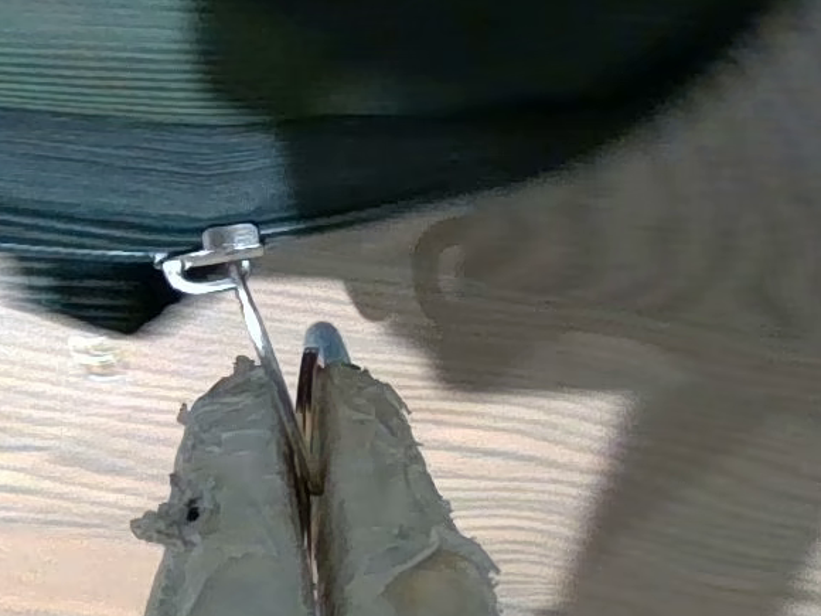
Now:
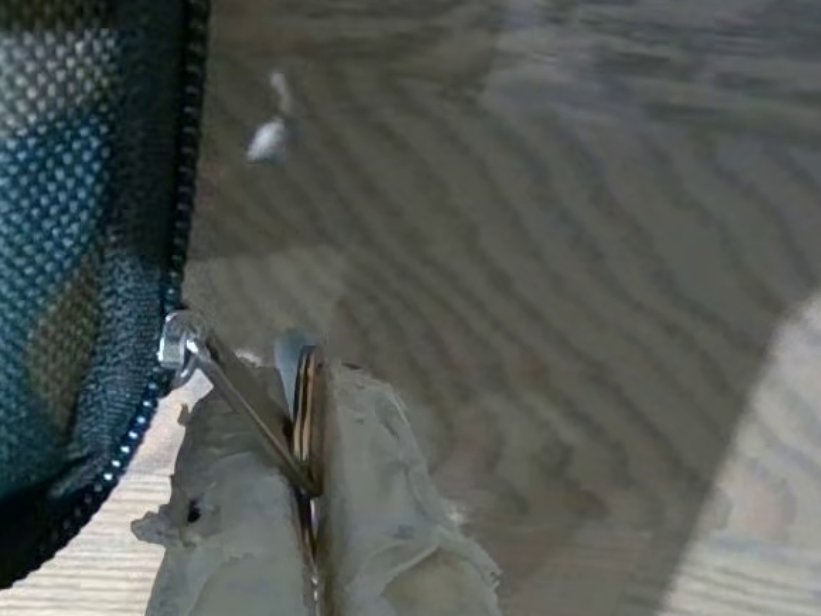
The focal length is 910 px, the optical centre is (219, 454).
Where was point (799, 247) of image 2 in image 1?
out of view
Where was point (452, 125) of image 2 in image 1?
out of view
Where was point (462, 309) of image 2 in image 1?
[776, 89]
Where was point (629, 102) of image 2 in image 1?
out of view
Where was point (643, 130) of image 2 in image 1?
out of view
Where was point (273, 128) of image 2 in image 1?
out of view
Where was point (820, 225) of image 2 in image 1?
out of view
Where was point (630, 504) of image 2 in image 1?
out of view
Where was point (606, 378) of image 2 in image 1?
out of view
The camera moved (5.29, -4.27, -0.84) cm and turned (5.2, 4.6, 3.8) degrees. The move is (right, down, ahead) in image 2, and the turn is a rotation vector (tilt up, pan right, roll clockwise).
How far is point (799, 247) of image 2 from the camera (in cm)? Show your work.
Match in image 1: out of view, so can't triangulate
Depth ≈ 26.4 cm
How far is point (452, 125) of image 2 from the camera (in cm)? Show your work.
Match in image 1: out of view, so can't triangulate
Depth ≈ 24.4 cm
